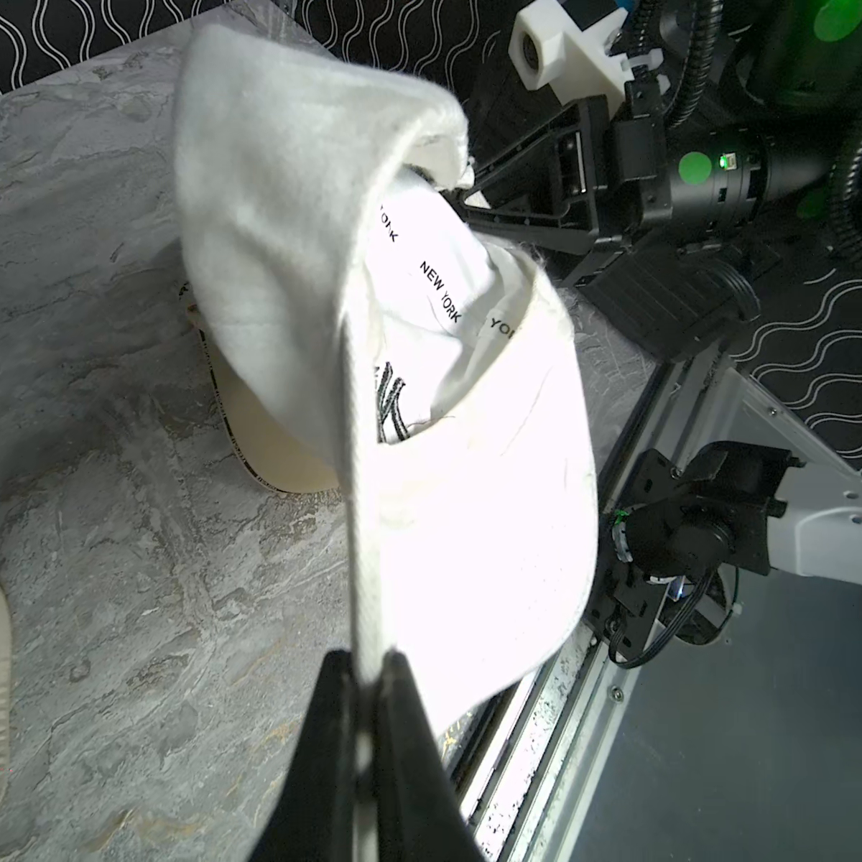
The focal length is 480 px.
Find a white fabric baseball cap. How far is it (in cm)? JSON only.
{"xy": [316, 145], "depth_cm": 11.9}
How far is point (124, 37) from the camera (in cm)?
56.3
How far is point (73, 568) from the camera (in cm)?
35.0
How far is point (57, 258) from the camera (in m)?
0.435
